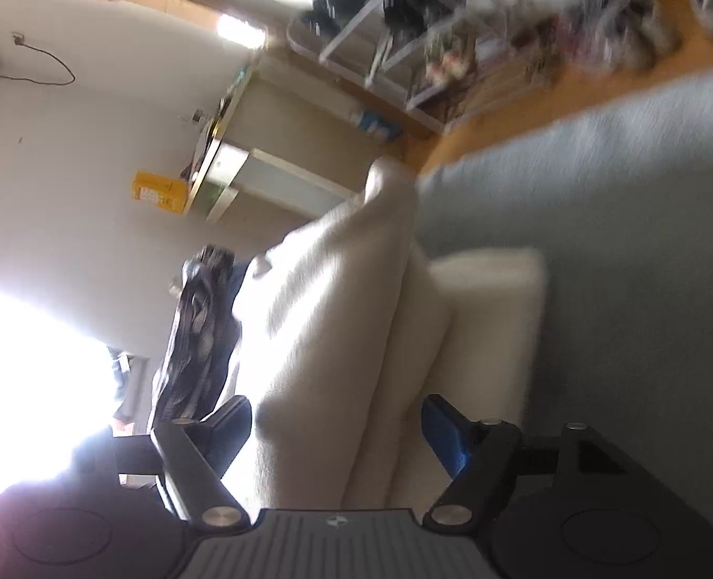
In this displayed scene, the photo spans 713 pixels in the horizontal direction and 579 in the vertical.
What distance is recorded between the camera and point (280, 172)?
1275 millimetres

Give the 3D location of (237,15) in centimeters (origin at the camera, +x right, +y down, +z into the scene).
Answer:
(-35.7, -87.0, 98.3)

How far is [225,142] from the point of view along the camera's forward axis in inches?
43.29

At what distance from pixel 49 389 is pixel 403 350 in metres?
2.657

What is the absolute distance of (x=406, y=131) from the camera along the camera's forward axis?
1379 millimetres

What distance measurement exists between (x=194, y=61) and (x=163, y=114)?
1.495ft

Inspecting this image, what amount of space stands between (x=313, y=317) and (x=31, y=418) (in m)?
2.735

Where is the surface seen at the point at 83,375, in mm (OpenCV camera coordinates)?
(-1674, 507, 1972)

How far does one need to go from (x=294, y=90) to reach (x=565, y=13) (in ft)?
2.914

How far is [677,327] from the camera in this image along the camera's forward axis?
120mm

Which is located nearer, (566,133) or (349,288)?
(349,288)

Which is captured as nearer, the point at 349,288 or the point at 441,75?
the point at 349,288

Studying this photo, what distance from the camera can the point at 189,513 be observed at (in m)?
0.056

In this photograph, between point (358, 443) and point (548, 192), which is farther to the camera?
point (548, 192)

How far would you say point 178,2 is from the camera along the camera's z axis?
914mm

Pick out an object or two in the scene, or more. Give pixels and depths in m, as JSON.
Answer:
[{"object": "blurred metal rack", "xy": [383, 37], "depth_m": 1.003}, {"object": "orange floor", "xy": [498, 116], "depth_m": 1.024}, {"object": "yellow box", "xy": [159, 192], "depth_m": 1.488}, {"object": "cream garment", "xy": [330, 327], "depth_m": 0.138}]

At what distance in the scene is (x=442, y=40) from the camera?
903 millimetres

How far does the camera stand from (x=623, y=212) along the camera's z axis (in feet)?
0.522
